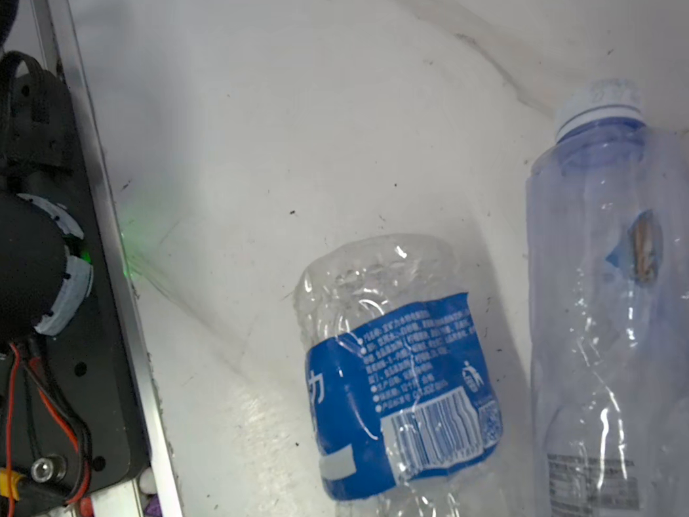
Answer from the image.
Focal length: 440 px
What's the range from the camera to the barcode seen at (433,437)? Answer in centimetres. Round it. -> 13 cm
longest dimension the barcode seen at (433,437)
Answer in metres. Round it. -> 0.03 m
